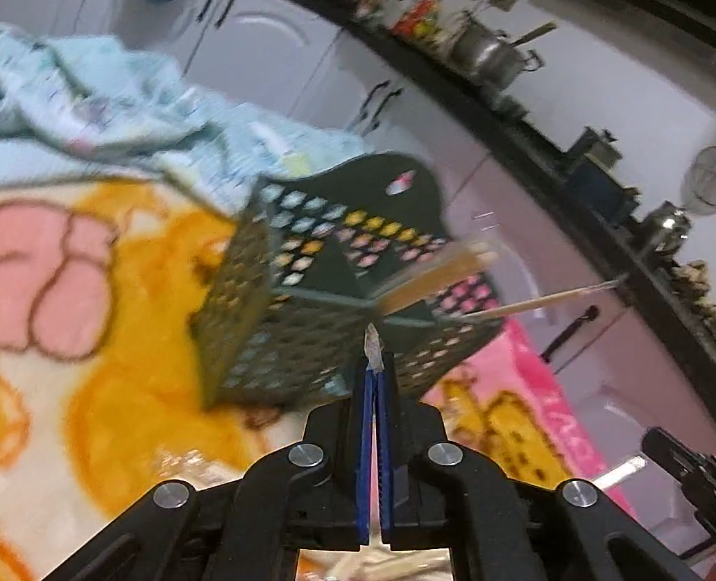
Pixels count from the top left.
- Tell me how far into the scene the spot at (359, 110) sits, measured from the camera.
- 109.9 cm
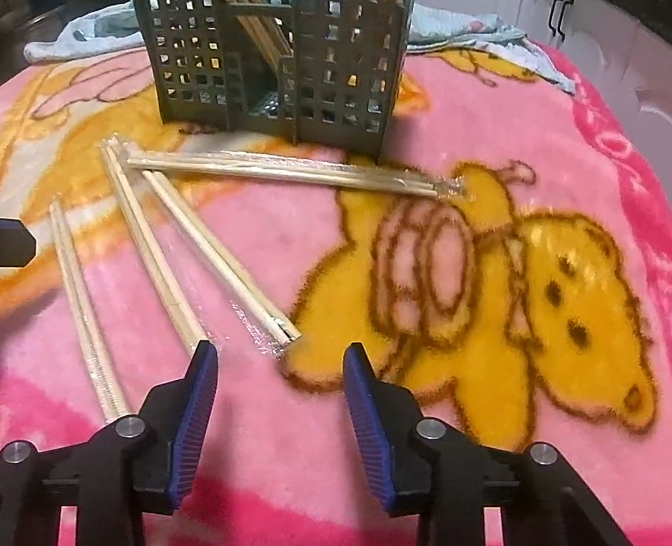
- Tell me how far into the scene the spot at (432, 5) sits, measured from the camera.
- 110.5 cm
